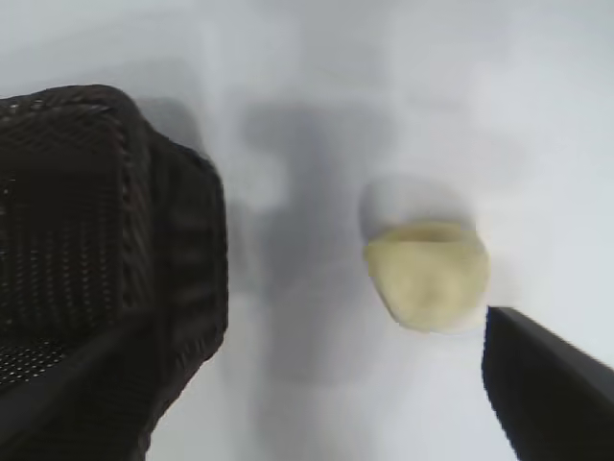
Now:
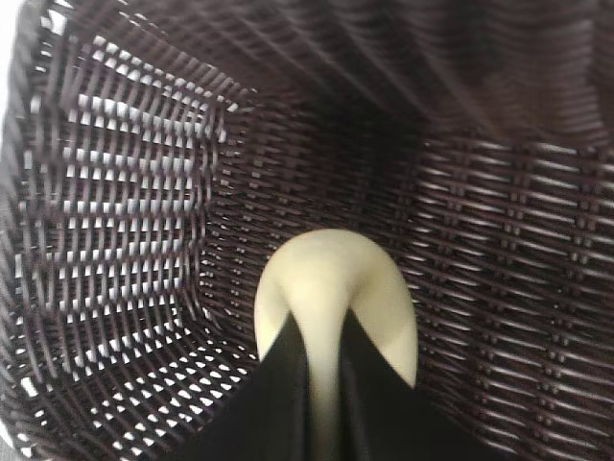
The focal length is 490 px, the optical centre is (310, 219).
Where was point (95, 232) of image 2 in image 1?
out of view
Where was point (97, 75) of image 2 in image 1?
out of view
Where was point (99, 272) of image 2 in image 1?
out of view
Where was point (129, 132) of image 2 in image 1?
out of view
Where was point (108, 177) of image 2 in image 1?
out of view
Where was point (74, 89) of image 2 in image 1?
out of view
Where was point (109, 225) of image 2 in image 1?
out of view
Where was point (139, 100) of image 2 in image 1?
out of view
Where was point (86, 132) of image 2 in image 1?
out of view
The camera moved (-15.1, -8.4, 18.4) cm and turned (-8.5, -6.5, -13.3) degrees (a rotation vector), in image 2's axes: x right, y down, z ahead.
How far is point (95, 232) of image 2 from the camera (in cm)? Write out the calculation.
Match in image 1: out of view, so can't triangulate
Estimated depth ~ 22.3 cm
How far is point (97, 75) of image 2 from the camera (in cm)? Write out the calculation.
Match in image 1: out of view, so can't triangulate
Estimated depth ~ 20.3 cm
